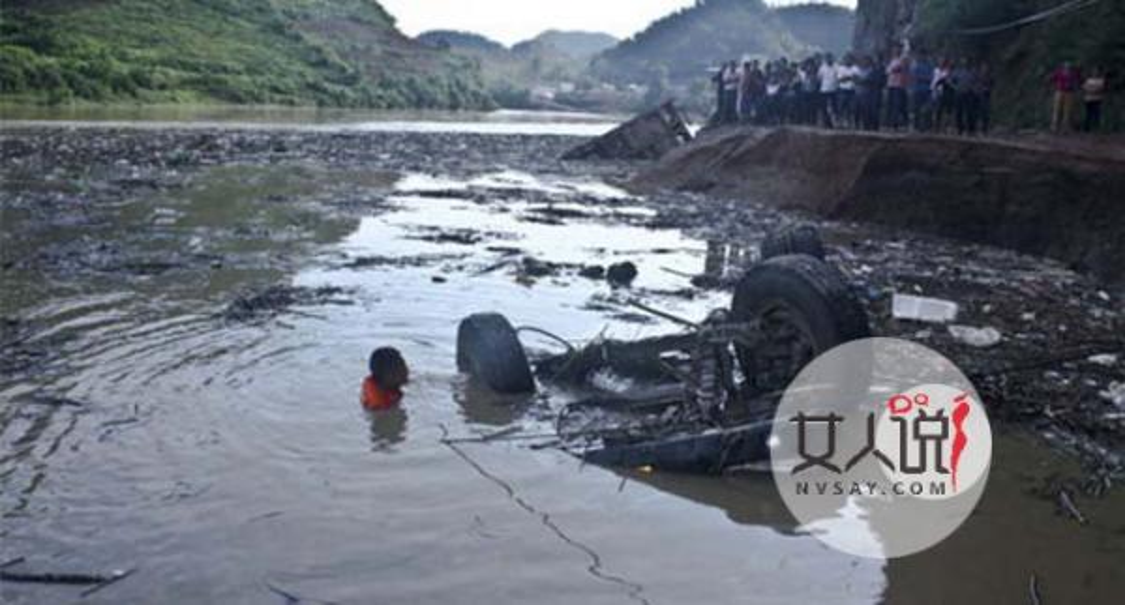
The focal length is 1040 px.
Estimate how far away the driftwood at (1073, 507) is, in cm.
476.2
